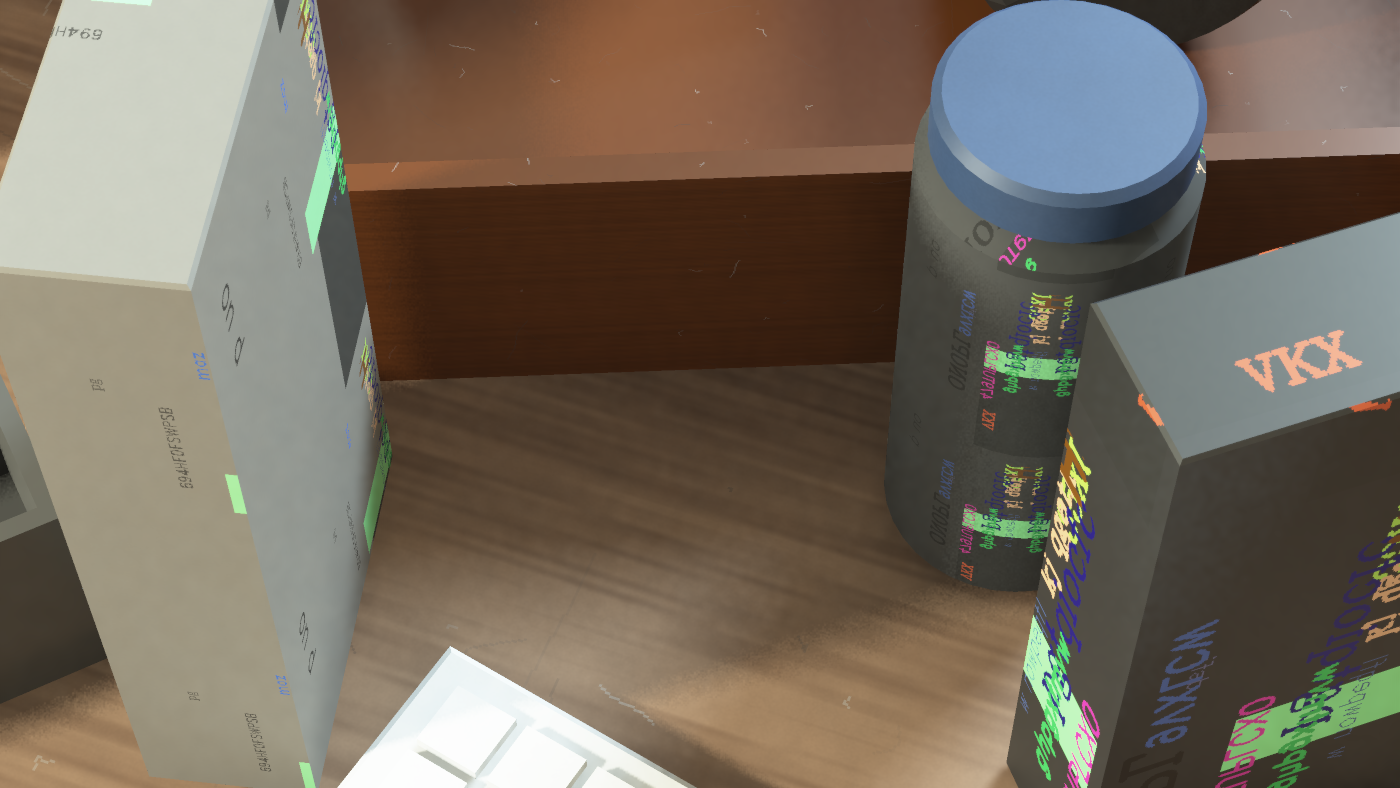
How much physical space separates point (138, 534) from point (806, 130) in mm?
259

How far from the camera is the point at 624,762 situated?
62.5 centimetres

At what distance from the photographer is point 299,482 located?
58.4 cm

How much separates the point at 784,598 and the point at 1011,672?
0.056m

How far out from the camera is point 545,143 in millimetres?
744

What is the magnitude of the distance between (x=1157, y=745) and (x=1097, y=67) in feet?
0.451

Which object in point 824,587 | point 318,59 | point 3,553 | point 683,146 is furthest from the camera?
point 683,146

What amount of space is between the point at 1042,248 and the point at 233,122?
0.536 ft

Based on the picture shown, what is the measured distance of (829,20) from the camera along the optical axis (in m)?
0.769

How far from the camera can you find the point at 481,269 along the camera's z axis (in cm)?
66.7

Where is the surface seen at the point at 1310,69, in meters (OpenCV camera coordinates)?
(0.165, -0.088, 0.758)

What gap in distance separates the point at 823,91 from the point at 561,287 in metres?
0.118

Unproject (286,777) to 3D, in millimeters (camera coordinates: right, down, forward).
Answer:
(-93, 86, 630)

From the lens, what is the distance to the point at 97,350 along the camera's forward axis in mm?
500

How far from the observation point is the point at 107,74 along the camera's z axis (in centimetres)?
50.9

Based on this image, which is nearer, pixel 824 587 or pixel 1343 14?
pixel 824 587

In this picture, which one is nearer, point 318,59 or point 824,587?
point 318,59

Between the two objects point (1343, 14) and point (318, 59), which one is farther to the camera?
point (1343, 14)

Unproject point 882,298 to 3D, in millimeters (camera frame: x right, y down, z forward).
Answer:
(45, -23, 684)

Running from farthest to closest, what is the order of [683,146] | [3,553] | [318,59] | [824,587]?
1. [683,146]
2. [824,587]
3. [3,553]
4. [318,59]

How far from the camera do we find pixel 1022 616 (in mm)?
663

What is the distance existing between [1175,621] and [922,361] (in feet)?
0.348

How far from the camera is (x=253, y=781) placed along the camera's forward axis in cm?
63.4
